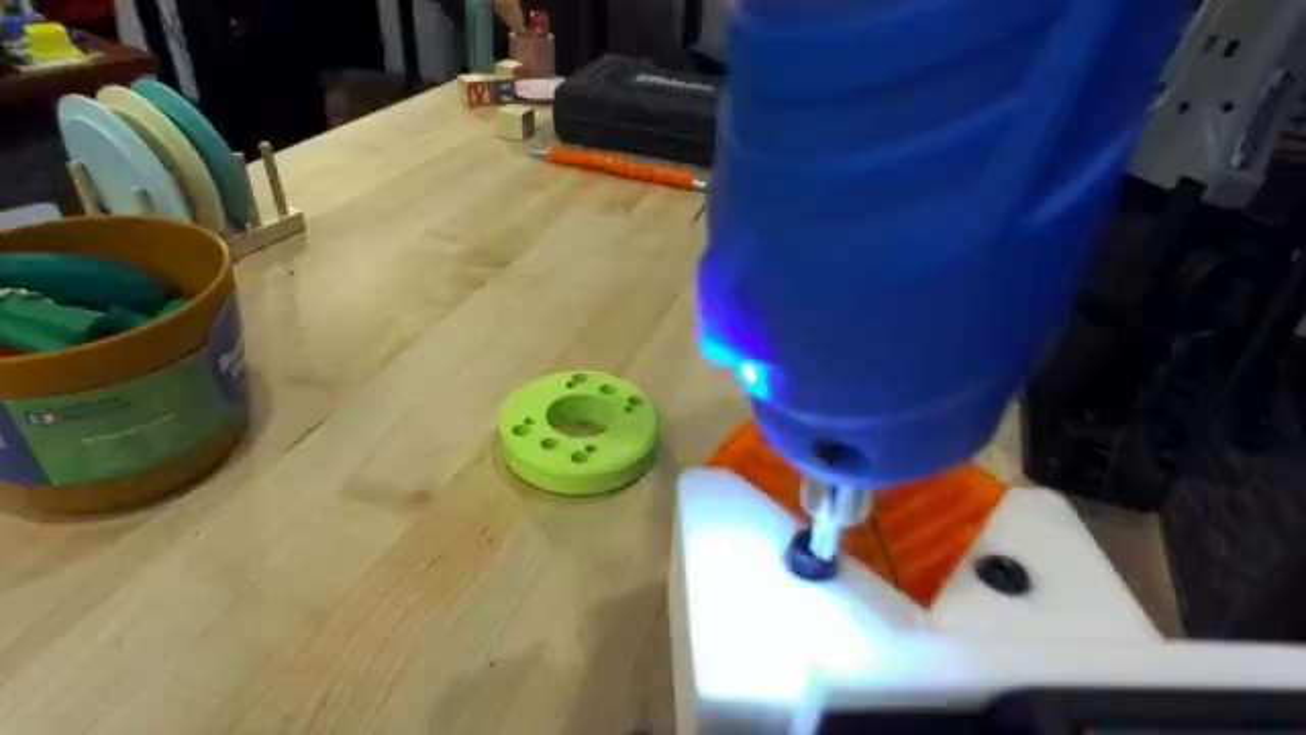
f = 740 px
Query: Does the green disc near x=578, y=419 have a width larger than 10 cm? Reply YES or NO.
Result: NO.
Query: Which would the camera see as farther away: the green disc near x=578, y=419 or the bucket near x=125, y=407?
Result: The green disc is further away.
